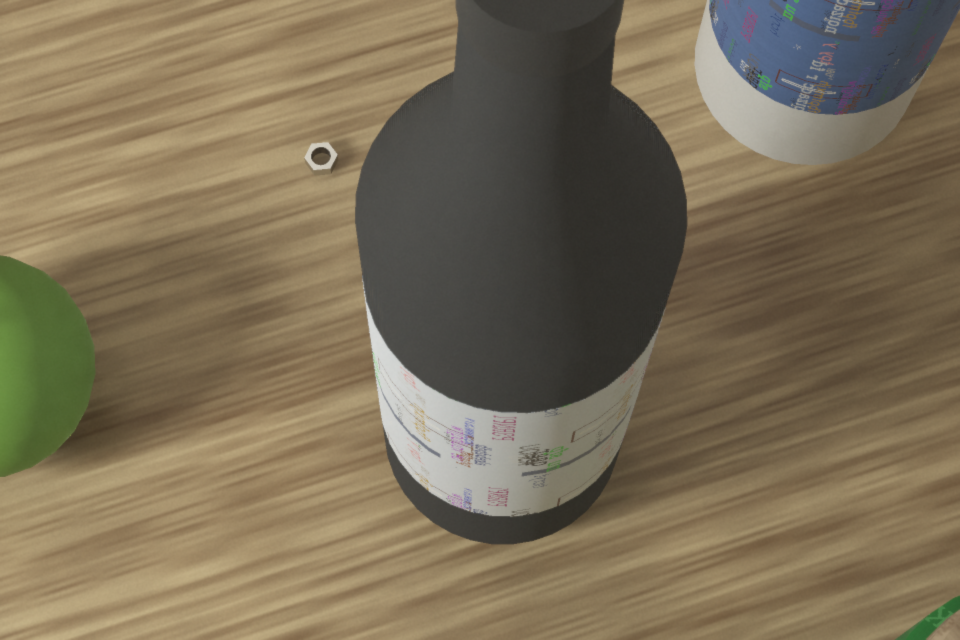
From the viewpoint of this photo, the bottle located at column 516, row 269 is 0.394m away.
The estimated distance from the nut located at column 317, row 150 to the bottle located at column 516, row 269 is 0.252m.
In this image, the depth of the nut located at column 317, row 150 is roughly 0.633m.
